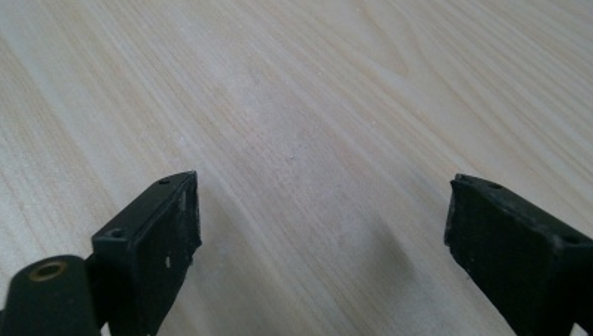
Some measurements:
<question>If I'm looking through this camera, how far away is the spot at <558, 101>? Answer in cm. Just the number.</question>
<answer>15.3</answer>
<question>Depth estimate for the spot at <174, 143>, please. Answer in cm. Just the number.</question>
<answer>11.9</answer>
<question>what is distance of the spot at <134, 185> to the camera
Answer in cm. Just the number.</question>
<answer>11.2</answer>
<question>In this picture, how far from the camera is the spot at <232, 143>? Answer in cm. Just the number.</question>
<answer>12.3</answer>
<question>How much is the distance from the spot at <174, 143> to the spot at <110, 304>? Answer in cm. Just the number.</question>
<answer>7.0</answer>
<question>i need the depth for the spot at <110, 304>
Answer in cm. Just the number.</question>
<answer>5.9</answer>
